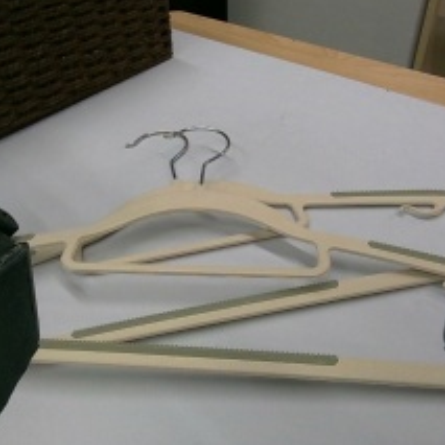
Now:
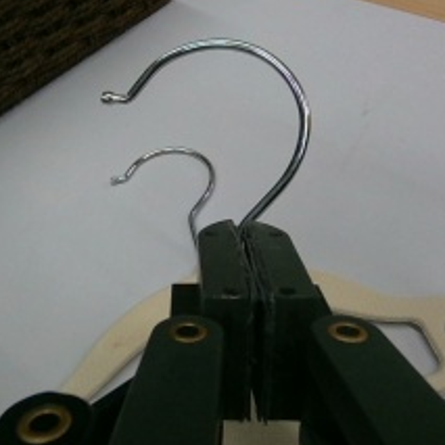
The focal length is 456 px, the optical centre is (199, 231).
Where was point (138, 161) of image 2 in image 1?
[143, 136]
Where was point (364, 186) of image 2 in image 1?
[274, 150]
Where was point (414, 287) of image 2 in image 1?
[292, 192]
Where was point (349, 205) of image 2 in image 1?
[264, 158]
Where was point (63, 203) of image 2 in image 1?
[95, 155]
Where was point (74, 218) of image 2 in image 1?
[101, 162]
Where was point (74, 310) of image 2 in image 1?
[98, 201]
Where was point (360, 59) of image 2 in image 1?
[285, 92]
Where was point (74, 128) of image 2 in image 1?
[103, 120]
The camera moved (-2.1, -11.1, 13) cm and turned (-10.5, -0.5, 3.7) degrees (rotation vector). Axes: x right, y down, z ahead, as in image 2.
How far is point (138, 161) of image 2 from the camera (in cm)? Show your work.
Same point in image 1: (143, 136)
Lens distortion: small
Without the rotation = (143, 136) rotated by (10.5, 0.5, -3.7) degrees = (135, 49)
Parallax in y = 49 - 161 = -112 px
Pixels from centre = 49 - 231 = -182 px
Depth = (focal length · move down - pixels from centre · move ahead) / parallax = (456 · (-11.1) - (-182) · 13) / (-112) = (-5061.6 - (-2366)) / (-112) = -2695.6 / (-112) = 24.1 cm
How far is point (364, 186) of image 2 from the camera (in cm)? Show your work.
Same point in image 1: (274, 150)
Lens distortion: small
Without the rotation = (274, 150) rotated by (10.5, 0.5, -3.7) degrees = (274, 55)
Parallax in y = 55 - 186 = -131 px
Pixels from centre = 55 - 231 = -176 px
Depth = (focal length · move down - pixels from centre · move ahead) / parallax = (456 · (-11.1) - (-176) · 13) / (-131) = (-5061.6 - (-2288)) / (-131) = -2773.6 / (-131) = 21.2 cm
